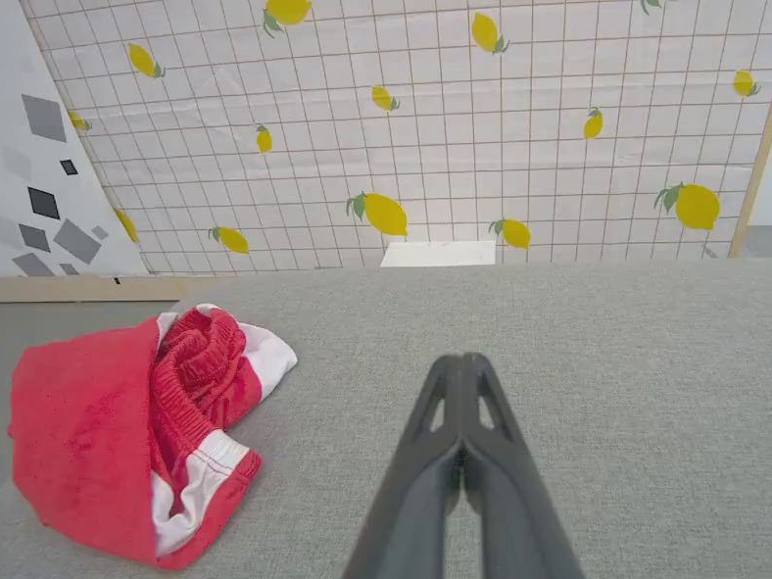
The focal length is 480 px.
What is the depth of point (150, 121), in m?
0.865
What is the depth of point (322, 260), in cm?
99.6
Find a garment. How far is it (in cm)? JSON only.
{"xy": [133, 473], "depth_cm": 22.5}
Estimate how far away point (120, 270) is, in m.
1.083
